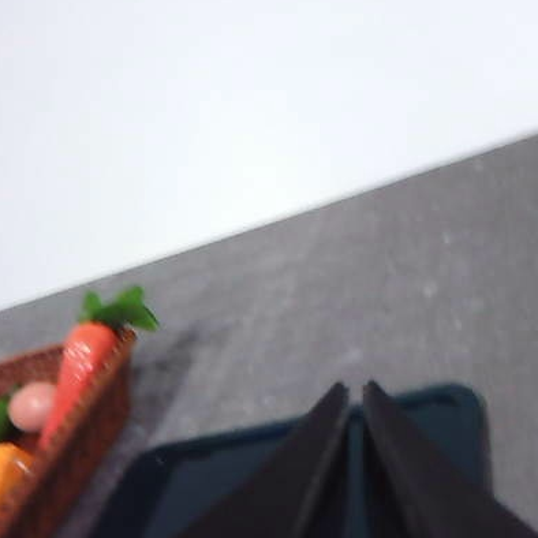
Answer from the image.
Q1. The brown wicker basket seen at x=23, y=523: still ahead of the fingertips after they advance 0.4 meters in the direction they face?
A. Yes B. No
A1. B.

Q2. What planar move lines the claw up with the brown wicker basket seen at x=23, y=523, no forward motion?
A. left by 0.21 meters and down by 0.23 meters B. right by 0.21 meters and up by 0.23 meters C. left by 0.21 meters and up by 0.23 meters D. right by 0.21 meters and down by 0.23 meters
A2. A.

